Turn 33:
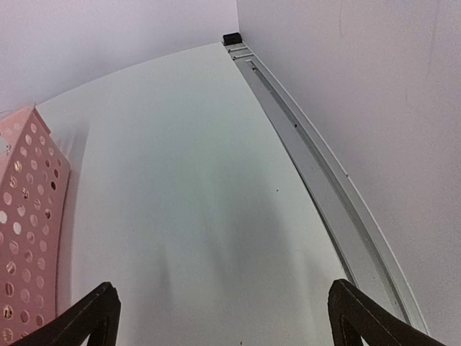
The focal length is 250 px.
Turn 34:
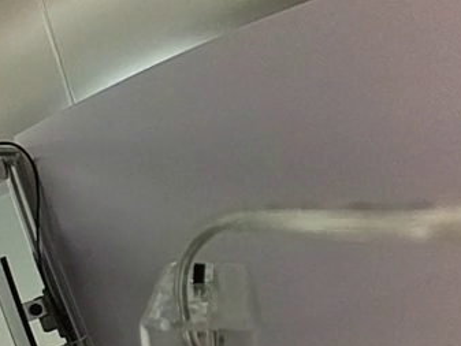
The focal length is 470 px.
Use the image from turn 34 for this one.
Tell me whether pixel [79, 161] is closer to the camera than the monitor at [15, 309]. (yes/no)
no
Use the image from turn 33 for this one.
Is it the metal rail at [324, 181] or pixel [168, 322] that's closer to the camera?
It looks like pixel [168, 322] is nearer.
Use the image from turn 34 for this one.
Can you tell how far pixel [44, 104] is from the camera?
About 123.4 cm from the camera.
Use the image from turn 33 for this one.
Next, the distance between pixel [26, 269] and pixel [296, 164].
Roughly 23.7 cm.
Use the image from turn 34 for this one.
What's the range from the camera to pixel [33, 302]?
Depth: 79.7 cm.
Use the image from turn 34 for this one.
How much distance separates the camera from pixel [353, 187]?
I'd estimate 72.7 cm.
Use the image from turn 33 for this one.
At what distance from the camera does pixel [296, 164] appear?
22.0 cm.
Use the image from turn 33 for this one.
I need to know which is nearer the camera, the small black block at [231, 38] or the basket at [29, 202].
The basket, by the look of it.
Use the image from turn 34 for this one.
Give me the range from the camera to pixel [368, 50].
About 71.8 cm from the camera.
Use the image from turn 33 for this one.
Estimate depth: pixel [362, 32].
Approximately 13.1 cm.
